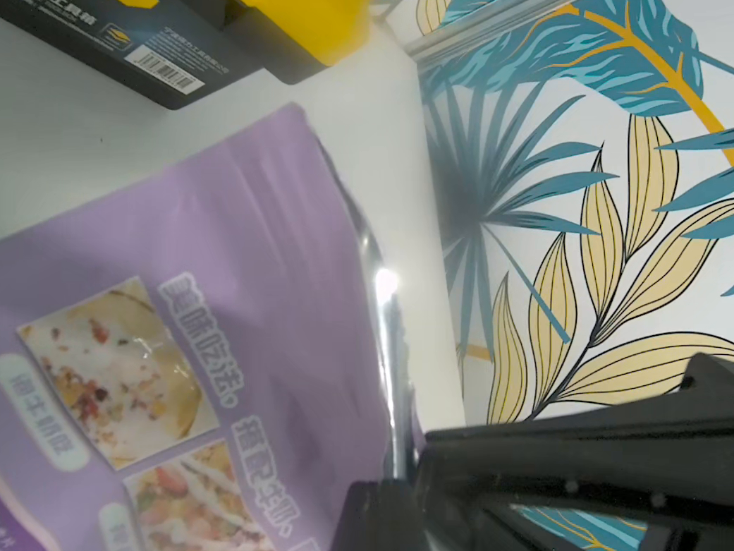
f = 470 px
Need depth of the spot at (324,19) from the camera. Use m. Round it.
Answer:
Around 0.23 metres.
Please determine how far apart the spot at (453,32) and the spot at (400,523) are. Use m. Round it.
Answer:
Around 0.75 metres.
is the spot at (400,523) nearer to camera compared to the spot at (659,369)
Yes or no?
Answer:
Yes.
The spot at (453,32) is how far from the camera? Use m. Round it.
Answer:
Around 0.71 metres.
What depth does the camera see the spot at (60,422) at? Use m. Round it.
Answer:
Around 0.13 metres.
camera to the spot at (547,290) distance pls
Use m. Round it.
Answer:
Around 0.64 metres.
